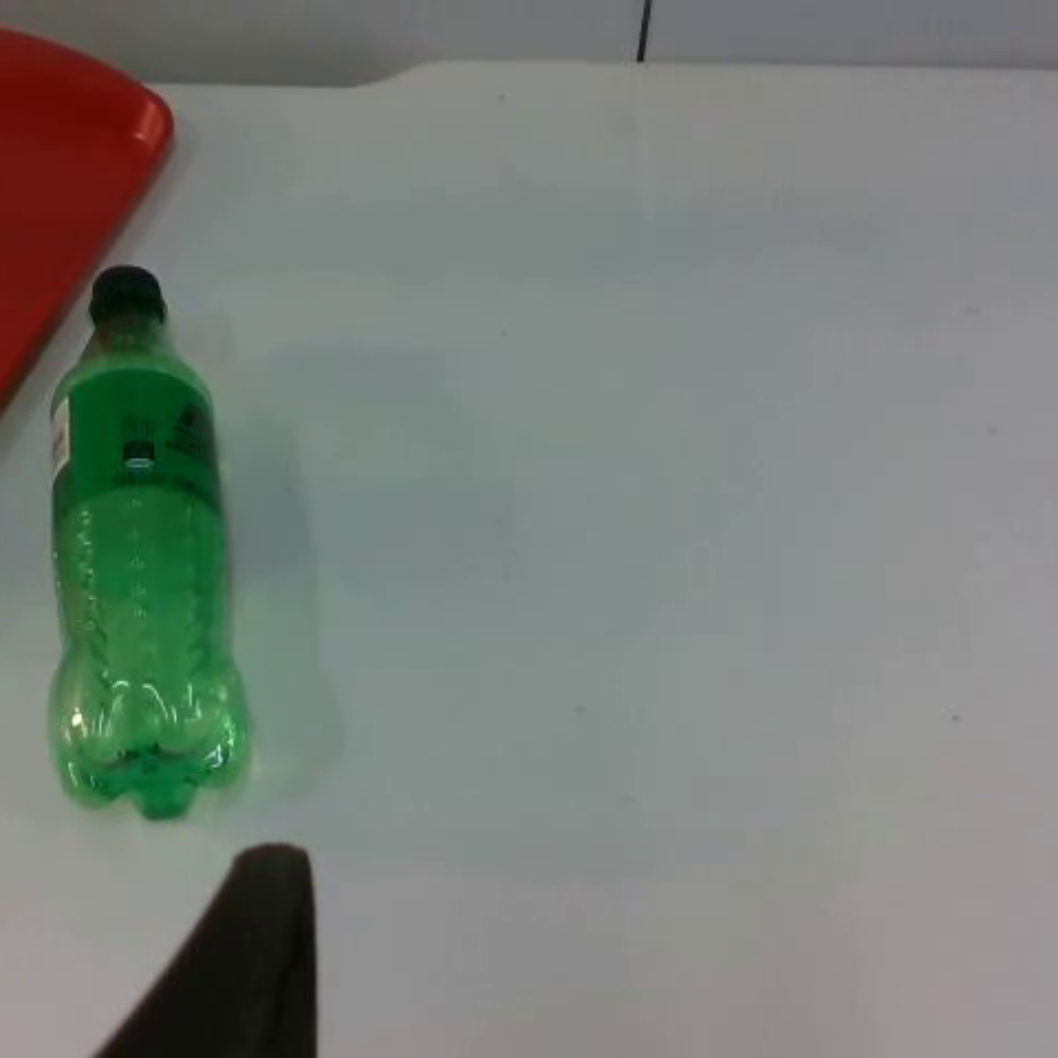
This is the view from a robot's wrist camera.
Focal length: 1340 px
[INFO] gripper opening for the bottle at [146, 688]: 6 centimeters
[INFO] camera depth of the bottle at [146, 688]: 42 centimeters
